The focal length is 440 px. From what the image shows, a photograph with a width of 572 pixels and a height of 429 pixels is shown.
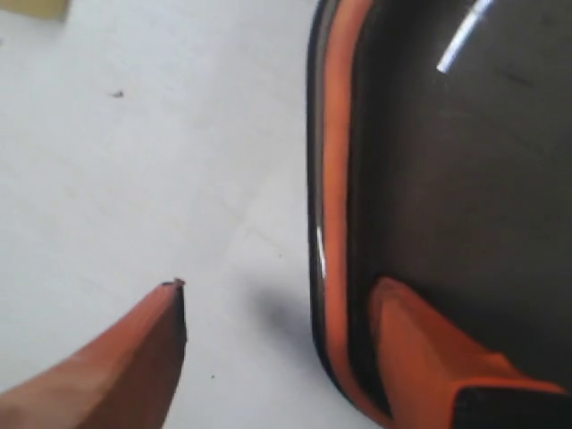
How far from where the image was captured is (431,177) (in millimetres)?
110

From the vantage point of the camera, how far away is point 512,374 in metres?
0.076

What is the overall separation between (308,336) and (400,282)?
1.50 inches

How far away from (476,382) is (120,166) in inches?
4.21

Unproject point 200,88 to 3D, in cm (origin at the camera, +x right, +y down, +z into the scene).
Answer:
(-2.2, -2.8, 11.6)

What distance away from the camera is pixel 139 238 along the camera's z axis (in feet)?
0.459

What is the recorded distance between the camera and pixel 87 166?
0.134 meters

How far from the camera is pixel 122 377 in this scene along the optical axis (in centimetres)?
7.5

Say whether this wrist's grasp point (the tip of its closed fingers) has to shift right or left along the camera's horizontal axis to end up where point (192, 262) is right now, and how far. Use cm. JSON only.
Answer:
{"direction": "left", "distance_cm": 2.8}

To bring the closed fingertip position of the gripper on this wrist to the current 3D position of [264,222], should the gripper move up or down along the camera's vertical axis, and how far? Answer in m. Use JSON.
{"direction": "up", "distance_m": 0.024}

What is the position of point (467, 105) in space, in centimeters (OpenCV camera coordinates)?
(4.2, -2.1, 10.2)

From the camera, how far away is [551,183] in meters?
0.104

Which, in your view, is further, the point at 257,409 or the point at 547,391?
the point at 257,409

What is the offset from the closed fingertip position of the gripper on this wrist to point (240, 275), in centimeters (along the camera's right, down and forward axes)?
(-1.3, -0.7, 1.6)

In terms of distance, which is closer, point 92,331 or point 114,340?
point 114,340

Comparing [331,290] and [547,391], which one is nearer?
[547,391]

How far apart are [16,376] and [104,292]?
7.2cm

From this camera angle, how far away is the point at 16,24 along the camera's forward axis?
0.122 metres

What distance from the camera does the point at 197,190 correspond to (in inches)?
5.05

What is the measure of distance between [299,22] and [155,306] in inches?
2.88

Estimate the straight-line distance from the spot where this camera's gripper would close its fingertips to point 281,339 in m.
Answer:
0.025

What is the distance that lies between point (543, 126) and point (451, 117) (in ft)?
0.064

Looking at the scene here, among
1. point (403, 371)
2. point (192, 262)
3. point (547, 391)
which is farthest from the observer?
point (192, 262)

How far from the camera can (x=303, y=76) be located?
108mm

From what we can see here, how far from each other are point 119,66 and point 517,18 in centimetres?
9.7

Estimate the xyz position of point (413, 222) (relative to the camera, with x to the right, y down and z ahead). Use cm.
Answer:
(3.4, 0.7, 11.5)

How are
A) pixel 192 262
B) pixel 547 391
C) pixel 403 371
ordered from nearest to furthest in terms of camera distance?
1. pixel 547 391
2. pixel 403 371
3. pixel 192 262
